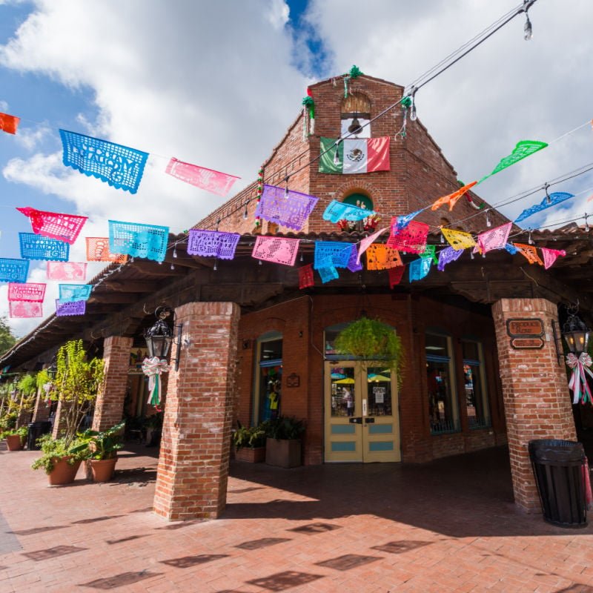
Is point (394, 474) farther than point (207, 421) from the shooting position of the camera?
Yes

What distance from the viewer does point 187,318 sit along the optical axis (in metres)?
5.62

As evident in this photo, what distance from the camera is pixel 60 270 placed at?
6457 mm

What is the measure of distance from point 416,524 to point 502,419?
8.09m

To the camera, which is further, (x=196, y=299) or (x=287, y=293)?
(x=287, y=293)

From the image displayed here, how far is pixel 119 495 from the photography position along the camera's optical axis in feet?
20.1

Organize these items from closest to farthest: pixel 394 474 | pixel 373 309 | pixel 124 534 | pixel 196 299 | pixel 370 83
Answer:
pixel 124 534 → pixel 196 299 → pixel 394 474 → pixel 373 309 → pixel 370 83

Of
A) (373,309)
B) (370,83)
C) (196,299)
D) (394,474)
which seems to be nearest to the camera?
(196,299)

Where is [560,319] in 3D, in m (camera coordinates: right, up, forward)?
(6.36, -0.54, 8.92)

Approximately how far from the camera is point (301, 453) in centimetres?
833

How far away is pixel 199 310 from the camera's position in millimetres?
5551

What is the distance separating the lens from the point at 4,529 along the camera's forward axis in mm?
4527

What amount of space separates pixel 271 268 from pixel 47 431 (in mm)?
12389

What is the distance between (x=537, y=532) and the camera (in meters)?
4.40

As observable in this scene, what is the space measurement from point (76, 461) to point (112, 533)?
326cm

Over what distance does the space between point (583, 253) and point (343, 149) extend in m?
6.53

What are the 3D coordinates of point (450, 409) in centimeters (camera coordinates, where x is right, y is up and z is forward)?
(403, -296, 970)

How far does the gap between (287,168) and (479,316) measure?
7.16 m

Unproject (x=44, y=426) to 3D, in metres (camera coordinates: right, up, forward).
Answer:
(-8.51, -4.39, 12.50)

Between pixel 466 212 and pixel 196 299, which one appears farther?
pixel 466 212

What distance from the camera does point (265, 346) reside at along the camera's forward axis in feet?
34.0

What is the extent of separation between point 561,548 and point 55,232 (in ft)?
23.3

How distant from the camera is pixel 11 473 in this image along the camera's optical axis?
806 cm
